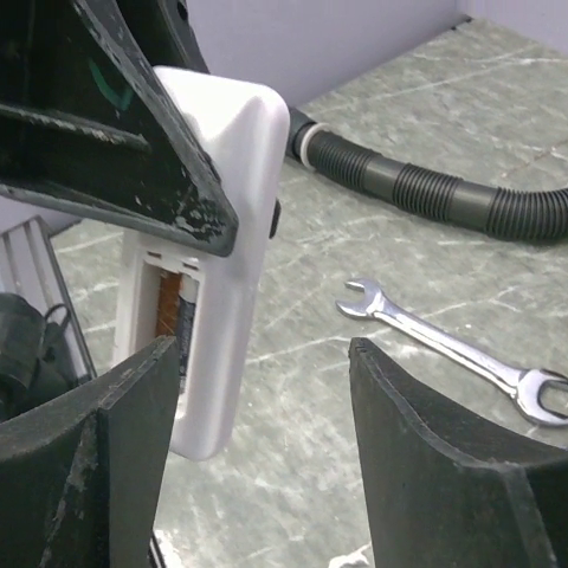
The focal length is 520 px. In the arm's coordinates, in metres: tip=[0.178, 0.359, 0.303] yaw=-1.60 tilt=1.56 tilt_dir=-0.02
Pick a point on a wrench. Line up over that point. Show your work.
Wrench: at (521, 383)
Spot straight below the gripper: (357, 559)
Offset right in the image ≈ 0.144 m
Offset up in the image ≈ 0.120 m
Image right, in the arm's axes = (cos(yaw), sin(yaw)) = (cos(-1.60), sin(-1.60)) = (-0.029, -1.000)
Image up, in the arm's axes = (-sin(yaw), cos(yaw)) = (1.000, -0.029)
Move = offset right × image right + offset up × image up = 0.144 × (-0.029, -1.000) + 0.120 × (1.000, -0.029) = (0.116, -0.147) m
Goal = tip + move = (0.178, 0.359) + (0.116, -0.147) = (0.294, 0.212) m
Distance to move = √(0.116² + (-0.147)²) = 0.187 m
Lined up before moving (within 0.02 m)? 0.187 ≥ 0.02, so no
